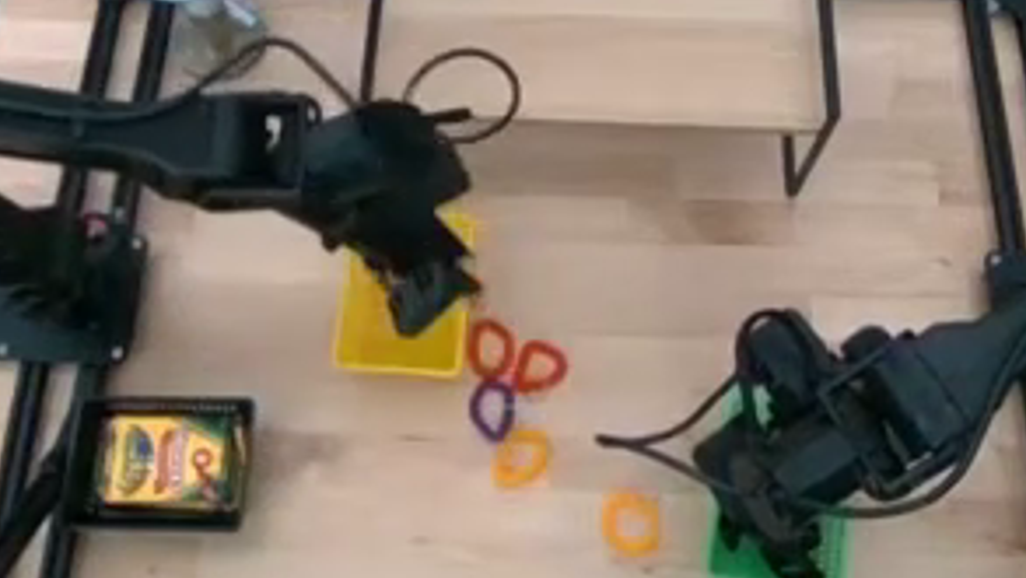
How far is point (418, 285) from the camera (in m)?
0.804
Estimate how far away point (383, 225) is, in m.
0.831
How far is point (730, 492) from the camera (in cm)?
80.7
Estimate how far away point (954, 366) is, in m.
0.671
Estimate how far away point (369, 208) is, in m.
0.819
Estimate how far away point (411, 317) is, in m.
0.803
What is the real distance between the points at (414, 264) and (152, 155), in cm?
20.2
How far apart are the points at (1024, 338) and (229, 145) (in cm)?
51.3
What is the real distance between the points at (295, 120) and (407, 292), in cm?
14.8
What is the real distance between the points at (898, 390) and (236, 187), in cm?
44.1
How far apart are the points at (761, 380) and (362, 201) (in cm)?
31.6
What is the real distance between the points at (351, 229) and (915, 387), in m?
0.404
